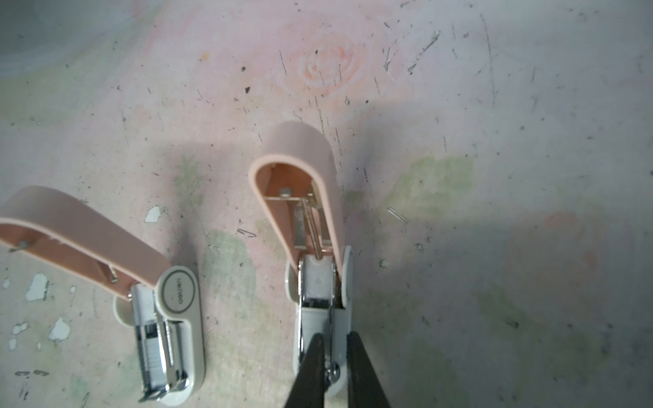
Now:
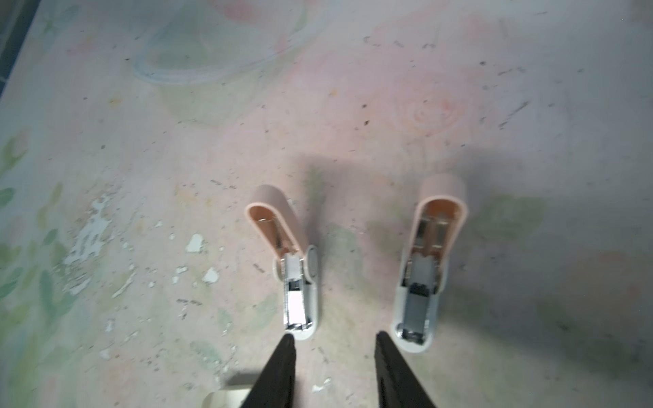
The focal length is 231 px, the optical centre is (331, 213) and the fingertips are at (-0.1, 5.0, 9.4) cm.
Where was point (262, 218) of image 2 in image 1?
[21, 242]
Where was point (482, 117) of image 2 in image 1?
[387, 62]
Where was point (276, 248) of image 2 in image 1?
[109, 281]
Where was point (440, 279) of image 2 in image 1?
[340, 288]
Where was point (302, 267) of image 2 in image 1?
[155, 302]
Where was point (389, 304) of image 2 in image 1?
[292, 331]
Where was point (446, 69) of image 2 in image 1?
[338, 8]
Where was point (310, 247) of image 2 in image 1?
[170, 269]
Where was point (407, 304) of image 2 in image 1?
[301, 330]
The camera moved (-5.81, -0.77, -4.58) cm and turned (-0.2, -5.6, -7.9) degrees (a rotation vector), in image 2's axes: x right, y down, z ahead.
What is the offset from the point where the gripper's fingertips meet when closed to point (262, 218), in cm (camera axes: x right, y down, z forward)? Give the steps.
Match in image 1: (21, 242)
Lens distortion: small
Without the rotation = (21, 242) rotated by (0.2, 5.6, 7.9) degrees = (76, 201)
Disparity in x = 76 − 262 = -186 px
Pixels from centre = 76 − 331 = -255 px
Depth = (focal length × move right − pixels from centre × move ahead) ÷ disparity = (231 × (-5.81) − (-255) × (-4.58)) ÷ (-186) = (-1342.11 − 1167.9) ÷ (-186) = -2510.01 ÷ (-186) = 13.5 cm
Right of the camera = (x − centre x) × depth ÷ focal length = (262 − 331) × 13.5 ÷ 231 = -4.0 cm
Down from the camera = (y − centre y) × depth ÷ focal length = (218 − 213) × 13.5 ÷ 231 = 0.3 cm
Offset = (right, down, depth) − fingertips = (-4.0, 0.3, 13.5) − (-0.1, 5.0, 9.4) = (-3.9, -4.7, 4.1) cm
Between the fingers? no
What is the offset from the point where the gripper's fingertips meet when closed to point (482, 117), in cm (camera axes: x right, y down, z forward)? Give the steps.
Match in image 1: (387, 62)
Lens distortion: small
Without the rotation = (387, 62) rotated by (0.2, 5.6, 7.9) degrees = (433, 67)
Disparity in y = 67 − 117 = -50 px
Pixels from centre = 67 − 213 = -146 px
Depth = (focal length × move down − pixels from centre × move ahead) ÷ disparity = (231 × (-0.77) − (-146) × (-4.58)) ÷ (-50) = (-177.87 − 668.68) ÷ (-50) = -846.55 ÷ (-50) = 16.9 cm
Right of the camera ≈ 11.1 cm
Down from the camera ≈ -6.6 cm
Offset = (right, down, depth) − fingertips = (11.1, -6.6, 16.9) − (-0.1, 5.0, 9.4) = (11.2, -11.6, 7.5) cm
Between the fingers? no
